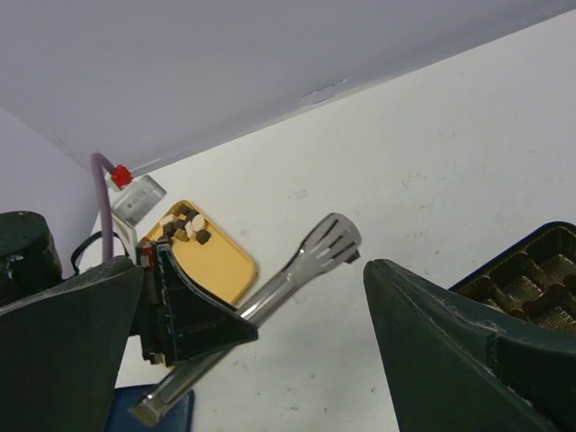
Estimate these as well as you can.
1. whats closer to the camera the spot at pixel 26,290 or the spot at pixel 151,328
1) the spot at pixel 151,328
2) the spot at pixel 26,290
2
2. At what distance from the camera does the spot at pixel 72,112 appear?
1) 1.320 m
2) 0.875 m
2
3. Compute the depth of the spot at pixel 227,337 in camera coordinates.
1) 0.180 m
2) 0.341 m
2
